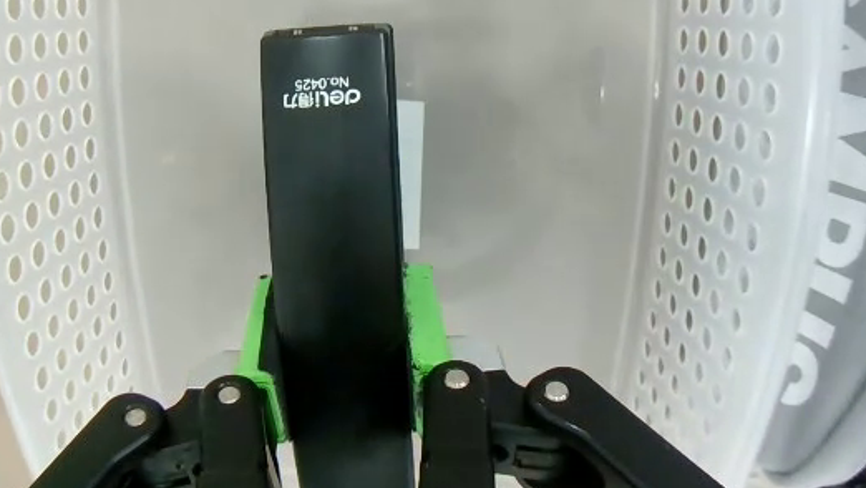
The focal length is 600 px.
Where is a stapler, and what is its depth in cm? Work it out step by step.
Location: (334, 251)
Edge pixels: (271, 273), (402, 266)
Apparent size = sqrt((402 - 271)**2 + (273 - 266)**2) = 131 px
Real size ~ 2.8 cm
Distance = focal length * real size / apparent size = 600 * 2.8 / 131 = 12.8 cm
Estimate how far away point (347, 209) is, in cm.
12.4
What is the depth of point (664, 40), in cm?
17.9
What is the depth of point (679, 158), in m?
0.176
